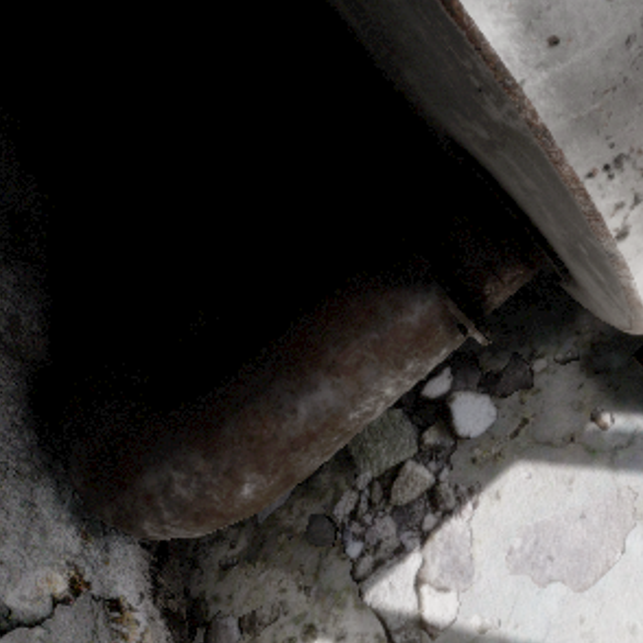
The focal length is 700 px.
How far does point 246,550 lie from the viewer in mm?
4456

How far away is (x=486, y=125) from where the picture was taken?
1.98 meters

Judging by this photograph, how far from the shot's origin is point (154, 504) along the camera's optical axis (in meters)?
3.35

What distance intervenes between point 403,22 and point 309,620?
3.08 meters

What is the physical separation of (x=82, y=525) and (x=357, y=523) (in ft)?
4.73

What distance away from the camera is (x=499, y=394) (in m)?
3.82

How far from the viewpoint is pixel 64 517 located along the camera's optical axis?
422 centimetres

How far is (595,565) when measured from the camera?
3111 millimetres

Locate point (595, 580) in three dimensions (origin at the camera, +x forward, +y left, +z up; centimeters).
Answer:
(309, -119, -108)

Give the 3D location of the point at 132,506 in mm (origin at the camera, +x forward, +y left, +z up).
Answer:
(3431, 751, -735)

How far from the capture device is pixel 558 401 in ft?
11.8

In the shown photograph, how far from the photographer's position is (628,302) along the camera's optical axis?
2.12 metres

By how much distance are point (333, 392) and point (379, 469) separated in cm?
117

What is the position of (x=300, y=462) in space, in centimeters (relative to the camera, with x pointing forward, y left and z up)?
(322, 5, -56)

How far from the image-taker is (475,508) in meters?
3.61

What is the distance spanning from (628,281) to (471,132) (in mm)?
789
